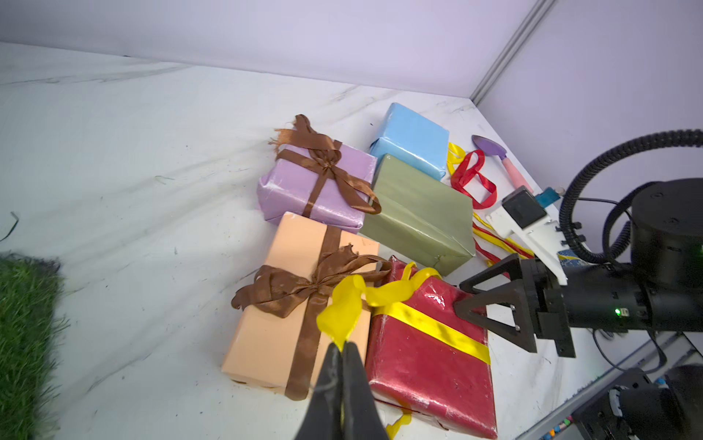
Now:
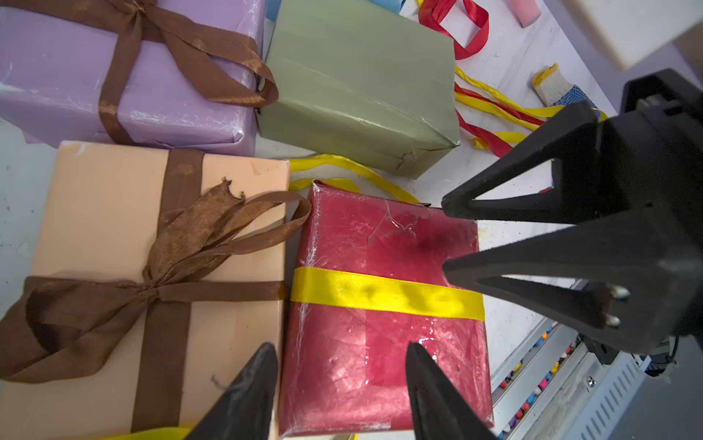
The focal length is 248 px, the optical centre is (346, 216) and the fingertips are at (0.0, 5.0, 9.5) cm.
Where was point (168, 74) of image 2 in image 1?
[335, 193]
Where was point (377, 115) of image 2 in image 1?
[427, 230]
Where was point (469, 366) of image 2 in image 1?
[479, 389]
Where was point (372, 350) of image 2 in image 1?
[419, 354]
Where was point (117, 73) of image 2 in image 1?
[316, 189]
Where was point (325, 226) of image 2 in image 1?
[397, 279]
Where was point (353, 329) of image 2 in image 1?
[409, 338]
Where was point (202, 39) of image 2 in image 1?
[352, 181]
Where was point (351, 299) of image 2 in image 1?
[409, 321]
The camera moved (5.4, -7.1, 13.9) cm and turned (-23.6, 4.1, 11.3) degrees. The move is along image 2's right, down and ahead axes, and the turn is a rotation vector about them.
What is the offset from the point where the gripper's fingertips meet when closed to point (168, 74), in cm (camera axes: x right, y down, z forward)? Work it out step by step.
In image 1: (335, 193)
Lens distortion: small
Without the rotation = (335, 193) rotated by (23.6, -4.1, -11.3) degrees = (298, 84)
Disparity in x = 298 - 168 = 130 px
Pixels from centre = 298 - 346 = -48 px
Depth = (focal length * move right - pixels from centre * move ahead) / disparity = (248 * 5.4 - (-48) * 13.9) / 130 = (1339.2 - (-667.2)) / 130 = 2006.4 / 130 = 15.4 cm
Right of the camera ~ -11.1 cm
Down from the camera ~ -8.2 cm
From the fingertips = (right, down, depth) - fingertips = (-11.1, -8.2, 15.4) - (0.0, 5.0, 9.5) = (-11.1, -13.2, 5.9) cm
Between the fingers? no
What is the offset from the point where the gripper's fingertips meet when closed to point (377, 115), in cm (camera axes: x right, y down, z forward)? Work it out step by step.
In image 1: (427, 230)
Lens distortion: small
Without the rotation = (427, 230) rotated by (23.6, -4.1, -11.3) degrees = (404, 109)
Disparity in x = 404 - 377 = 27 px
Pixels from centre = 404 - 346 = 58 px
Depth = (focal length * move right - pixels from centre * move ahead) / disparity = (248 * 5.4 - 58 * 13.9) / 27 = (1339.2 - 806.2) / 27 = 533 / 27 = 19.7 cm
Right of the camera ~ 2.5 cm
Down from the camera ~ -7.6 cm
From the fingertips = (right, down, depth) - fingertips = (2.5, -7.6, 19.7) - (0.0, 5.0, 9.5) = (2.5, -12.6, 10.2) cm
Between the fingers? no
